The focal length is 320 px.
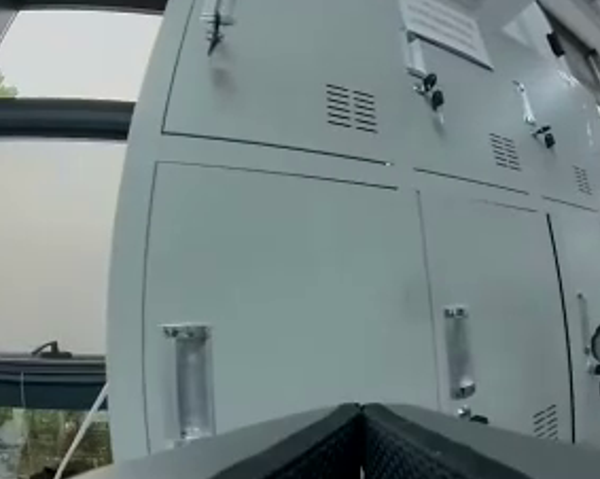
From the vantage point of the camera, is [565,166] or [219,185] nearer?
[219,185]

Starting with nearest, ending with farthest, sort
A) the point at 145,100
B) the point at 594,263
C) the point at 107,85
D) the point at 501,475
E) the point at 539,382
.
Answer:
the point at 501,475
the point at 145,100
the point at 539,382
the point at 594,263
the point at 107,85

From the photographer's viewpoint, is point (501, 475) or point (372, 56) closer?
point (501, 475)

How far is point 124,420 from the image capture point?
0.743ft

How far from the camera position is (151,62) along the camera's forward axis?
313 millimetres

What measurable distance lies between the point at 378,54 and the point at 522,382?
509mm

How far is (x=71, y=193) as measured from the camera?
1.01 metres

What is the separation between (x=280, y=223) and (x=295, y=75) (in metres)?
0.19

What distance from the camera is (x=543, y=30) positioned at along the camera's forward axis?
71.74 inches

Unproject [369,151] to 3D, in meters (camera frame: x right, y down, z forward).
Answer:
(0.080, -0.105, 0.363)

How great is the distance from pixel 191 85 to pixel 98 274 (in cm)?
92.7

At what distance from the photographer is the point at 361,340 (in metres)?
0.30

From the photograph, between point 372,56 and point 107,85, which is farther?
point 107,85

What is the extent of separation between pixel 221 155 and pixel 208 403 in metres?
0.23

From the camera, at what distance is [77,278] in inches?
38.92

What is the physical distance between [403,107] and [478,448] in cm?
42.3

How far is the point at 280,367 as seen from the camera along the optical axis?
273 millimetres

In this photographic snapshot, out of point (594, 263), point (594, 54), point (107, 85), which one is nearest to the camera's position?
point (594, 263)

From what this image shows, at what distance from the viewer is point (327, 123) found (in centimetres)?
35.5

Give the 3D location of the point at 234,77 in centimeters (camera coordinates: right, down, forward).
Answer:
(-7.6, -17.8, 33.6)

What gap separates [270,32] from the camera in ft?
1.21

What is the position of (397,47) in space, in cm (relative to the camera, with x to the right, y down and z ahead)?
(14.1, -29.8, 43.5)

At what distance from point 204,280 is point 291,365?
0.11 m
